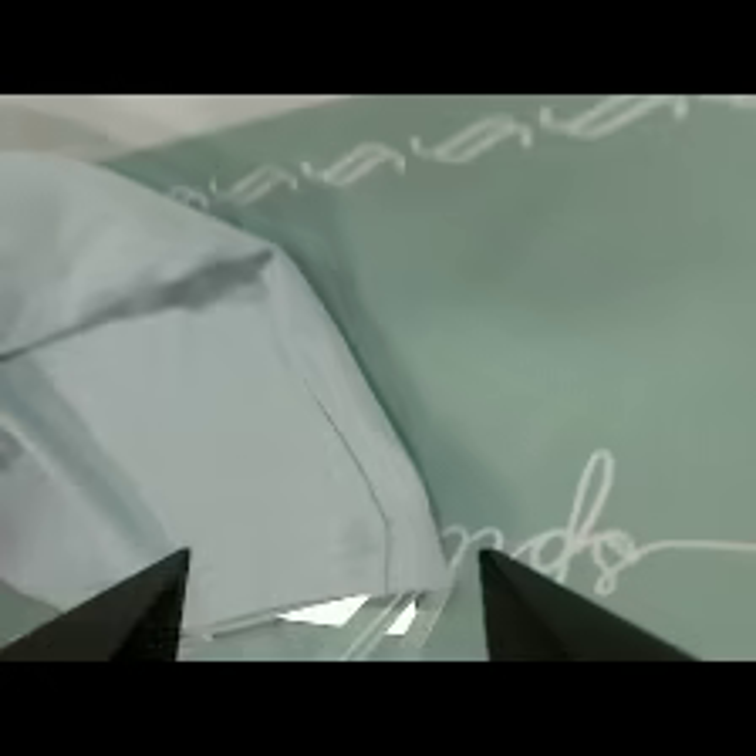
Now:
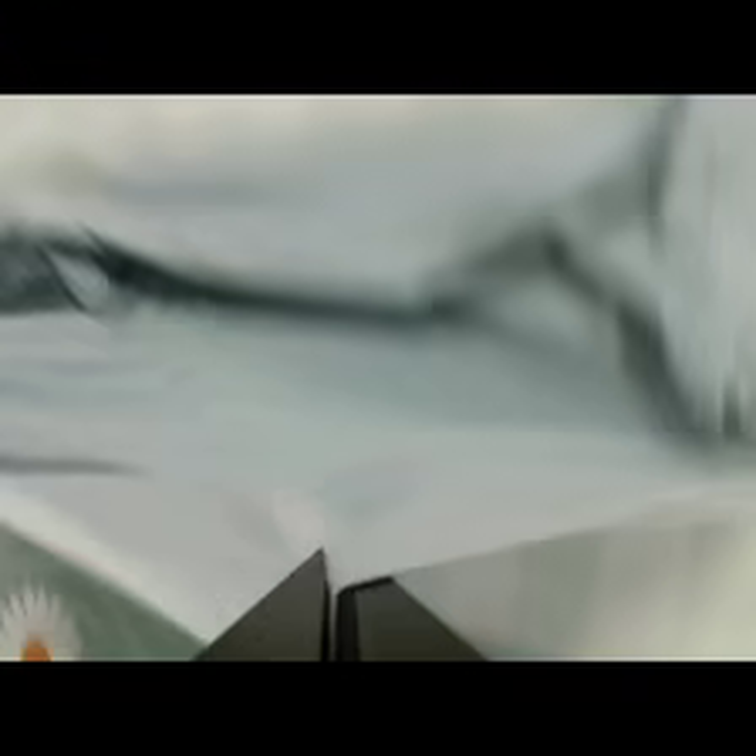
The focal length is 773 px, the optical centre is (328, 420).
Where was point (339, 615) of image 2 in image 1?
on the gripper
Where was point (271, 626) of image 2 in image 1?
on the gripper
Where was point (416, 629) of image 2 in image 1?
on the gripper
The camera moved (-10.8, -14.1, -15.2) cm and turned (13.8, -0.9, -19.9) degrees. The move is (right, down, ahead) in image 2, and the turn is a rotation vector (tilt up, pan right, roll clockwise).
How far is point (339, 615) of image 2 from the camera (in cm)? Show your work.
Same point in image 1: it moves with the camera, so can't triangulate
Depth ≈ 18.4 cm
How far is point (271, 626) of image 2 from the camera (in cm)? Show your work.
Same point in image 1: it moves with the camera, so can't triangulate
Depth ≈ 14.5 cm
